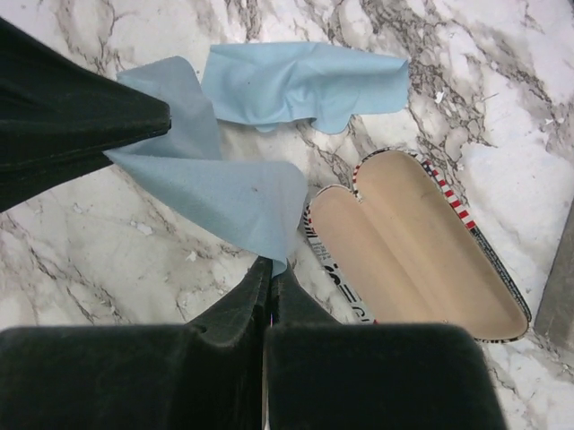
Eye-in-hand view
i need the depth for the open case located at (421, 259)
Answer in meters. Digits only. 0.268
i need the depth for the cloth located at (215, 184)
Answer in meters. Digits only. 0.118
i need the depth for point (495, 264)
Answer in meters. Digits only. 0.221
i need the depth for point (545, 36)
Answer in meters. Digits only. 0.260
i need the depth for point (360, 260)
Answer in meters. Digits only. 0.249
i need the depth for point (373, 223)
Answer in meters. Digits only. 0.263
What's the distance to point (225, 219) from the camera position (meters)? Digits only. 0.117
